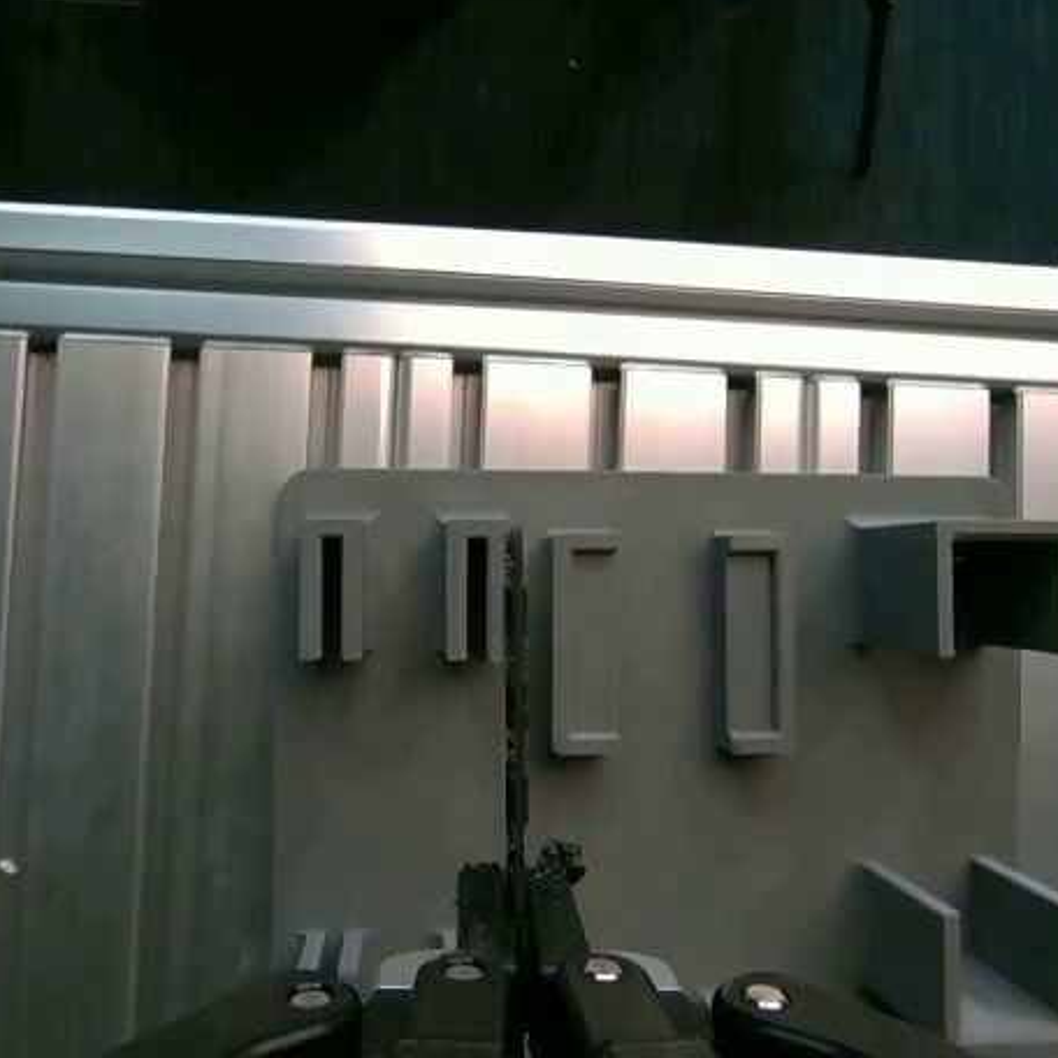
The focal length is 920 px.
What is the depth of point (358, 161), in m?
1.077
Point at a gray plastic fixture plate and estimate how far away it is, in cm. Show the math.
Position in the image: (720, 850)
Edge pixels: (276, 725), (1016, 735)
Apparent size = sqrt((1016 - 276)^2 + (735 - 725)^2) = 740 px
Physical size ≈ 20.7 cm
Depth = focal length * physical size / apparent size = 920 * 20.7 / 740 = 25.7 cm
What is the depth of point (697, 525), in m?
0.254
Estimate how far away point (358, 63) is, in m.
1.085
